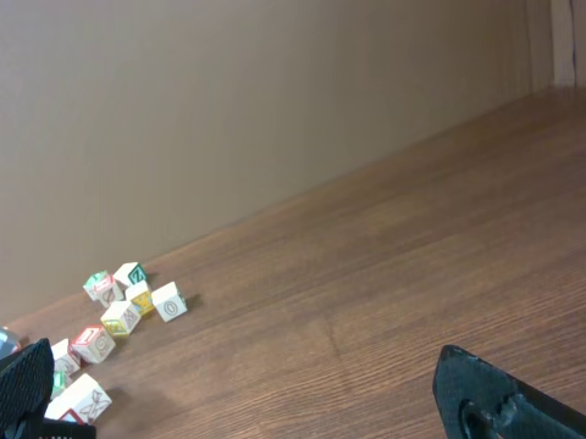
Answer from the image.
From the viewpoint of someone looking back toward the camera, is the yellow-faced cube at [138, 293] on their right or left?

Right

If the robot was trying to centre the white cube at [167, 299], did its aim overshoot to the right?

Yes

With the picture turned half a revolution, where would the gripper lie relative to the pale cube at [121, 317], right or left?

Left

